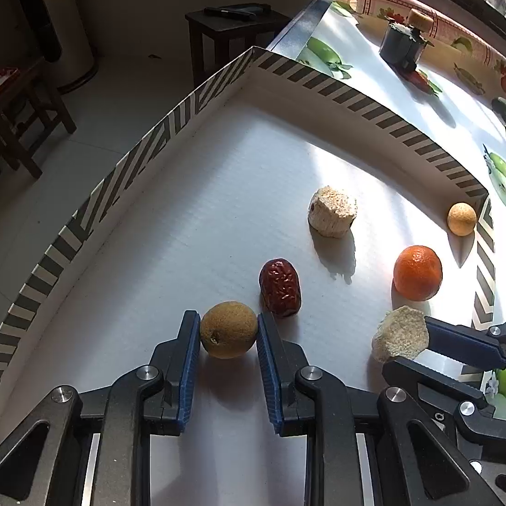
distance from camera to the red date @ (280, 287):
12.9 centimeters
sensor-to-dark jar @ (402, 42) distance:
22.6 centimeters
nearest to cam (the white tray @ (157, 147)|the round brown fruit @ (228, 329)):
The round brown fruit
estimated 3D distance, the white tray @ (157, 147) to the red date @ (280, 287):
9.6 centimeters
